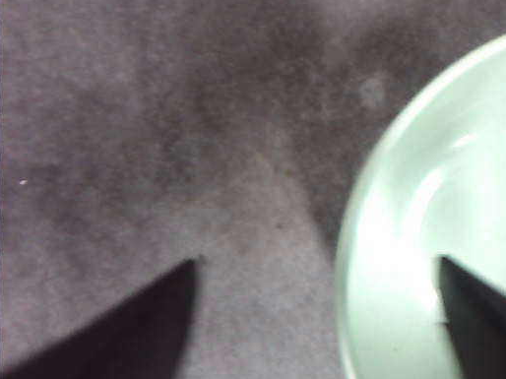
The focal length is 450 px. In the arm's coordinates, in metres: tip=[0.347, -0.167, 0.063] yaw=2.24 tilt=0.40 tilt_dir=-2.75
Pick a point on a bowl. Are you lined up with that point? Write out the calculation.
Bowl: pixel (498, 171)
Going straight down, the gripper lands at: (322, 269)
Error right in the picture ≈ 0.066 m
Error up in the picture ≈ 0.027 m
Picture right, in the arm's axes = (cos(yaw), sin(yaw)) = (cos(2.24), sin(2.24)) = (-0.620, 0.784)
Picture up, in the arm's axes = (-sin(yaw), cos(yaw)) = (-0.784, -0.620)
Move = error right × picture right + error up × picture up = 0.066 × (-0.620, 0.784) + 0.027 × (-0.784, -0.620) = (-0.062, 0.035) m
Goal = tip + move = (0.347, -0.167) + (-0.062, 0.035) = (0.285, -0.132) m
Length of the move = √((-0.062)² + 0.035²) = 0.071 m
Lined up (within 0.02 m)? 0.071 ≥ 0.02, so no
